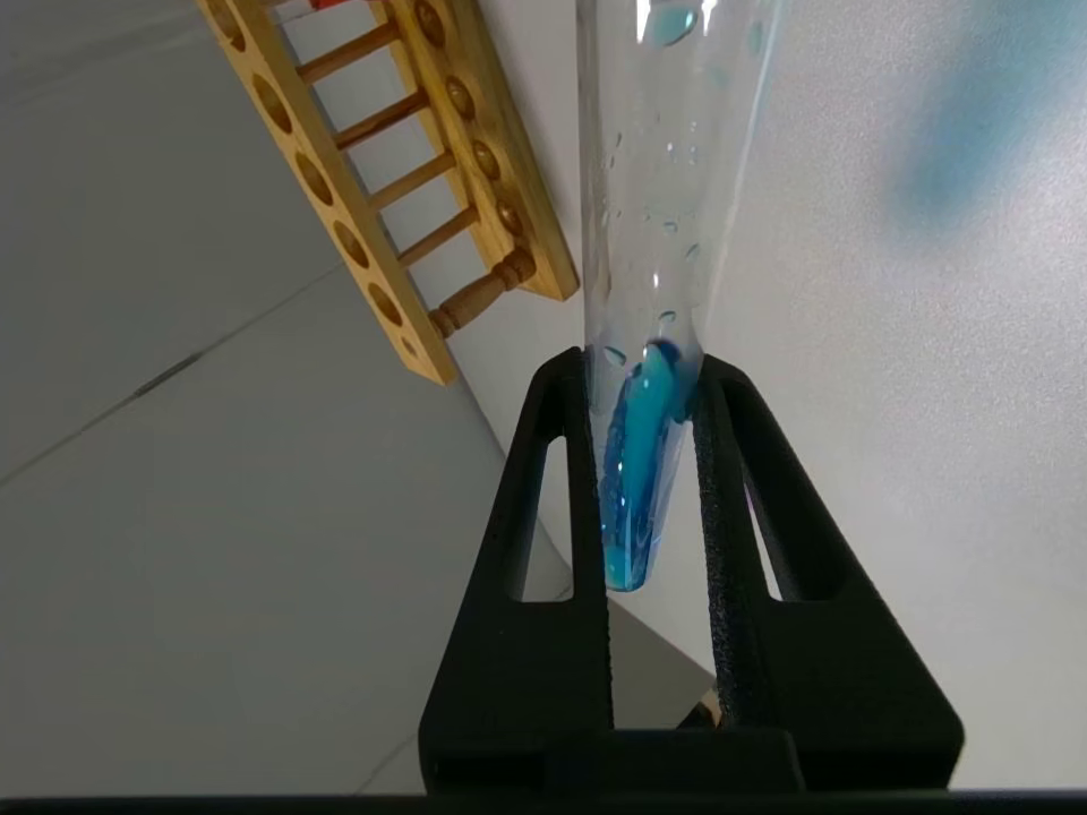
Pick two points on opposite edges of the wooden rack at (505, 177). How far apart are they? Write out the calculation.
Real size ~ 9.4 cm
Edges: (308, 200), (508, 87)
Apparent size = sqrt((508 - 308)**2 + (200 - 87)**2) = 230 px
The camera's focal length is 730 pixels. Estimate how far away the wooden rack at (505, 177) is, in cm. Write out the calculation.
Depth = focal length * real size / apparent size = 730 * 9.4 / 230 = 29.8 cm
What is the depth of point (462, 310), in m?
0.337
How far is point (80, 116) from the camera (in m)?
0.400
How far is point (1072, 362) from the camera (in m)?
0.193
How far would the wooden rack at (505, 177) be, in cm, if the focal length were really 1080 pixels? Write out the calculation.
Depth = focal length * real size / apparent size = 1080 * 9.4 / 230 = 44.1 cm
